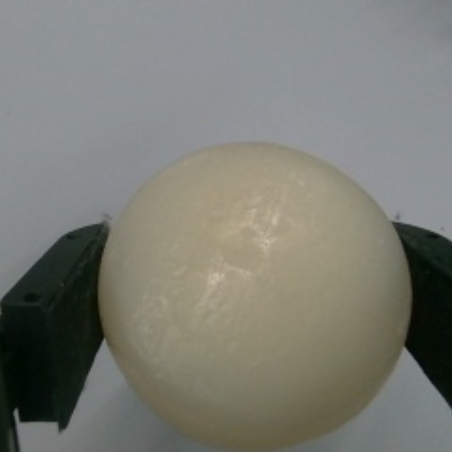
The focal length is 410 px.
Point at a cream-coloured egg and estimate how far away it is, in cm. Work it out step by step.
Pixel: (255, 290)
Endpoints: (143, 185), (363, 405)
Size in pixels = √((363 - 143)² + (405 - 185)²) = 311 px
Actual size ≈ 6.0 cm
Depth = focal length × actual size / size in pixels = 410 × 6.0 / 311 = 7.9 cm
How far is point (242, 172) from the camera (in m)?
0.083
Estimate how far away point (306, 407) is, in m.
0.069
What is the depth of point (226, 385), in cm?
6.8
